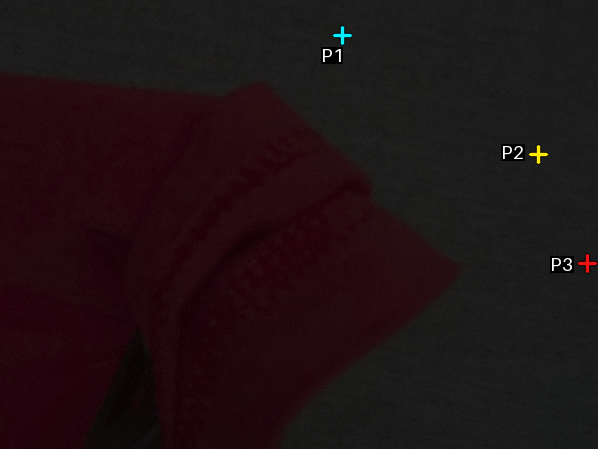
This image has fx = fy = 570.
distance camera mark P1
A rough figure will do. 13 centimetres
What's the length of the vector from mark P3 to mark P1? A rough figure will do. 7 centimetres
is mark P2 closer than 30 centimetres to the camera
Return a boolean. true
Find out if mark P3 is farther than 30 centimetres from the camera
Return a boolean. false
